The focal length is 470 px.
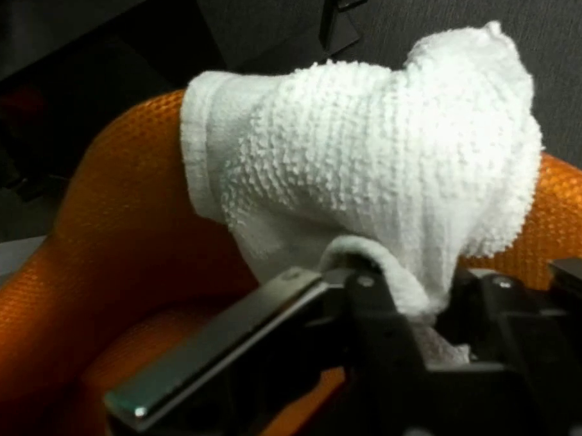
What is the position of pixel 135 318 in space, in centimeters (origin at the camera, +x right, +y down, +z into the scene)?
(-16.0, 10.4, 49.5)

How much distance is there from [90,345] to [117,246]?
0.730ft

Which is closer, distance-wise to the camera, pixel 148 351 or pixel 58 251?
pixel 58 251

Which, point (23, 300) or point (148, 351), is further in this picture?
point (148, 351)

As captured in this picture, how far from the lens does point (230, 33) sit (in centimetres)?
99.8

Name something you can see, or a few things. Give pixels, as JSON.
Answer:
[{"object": "towel", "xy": [375, 149]}]

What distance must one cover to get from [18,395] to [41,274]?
0.168m

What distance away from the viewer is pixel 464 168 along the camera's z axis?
0.140 metres

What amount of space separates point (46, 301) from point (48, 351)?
8.0 centimetres

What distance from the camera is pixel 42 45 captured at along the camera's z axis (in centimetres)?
25.9

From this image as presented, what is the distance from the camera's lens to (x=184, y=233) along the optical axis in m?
0.293

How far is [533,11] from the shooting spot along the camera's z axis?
0.967 metres

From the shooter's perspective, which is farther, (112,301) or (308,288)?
(112,301)

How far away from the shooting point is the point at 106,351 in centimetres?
53.4

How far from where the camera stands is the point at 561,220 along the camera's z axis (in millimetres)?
211

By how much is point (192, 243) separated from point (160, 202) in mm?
50

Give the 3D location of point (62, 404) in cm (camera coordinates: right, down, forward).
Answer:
(-25.4, 20.8, 54.0)

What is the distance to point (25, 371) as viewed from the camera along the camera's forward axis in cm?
42.5
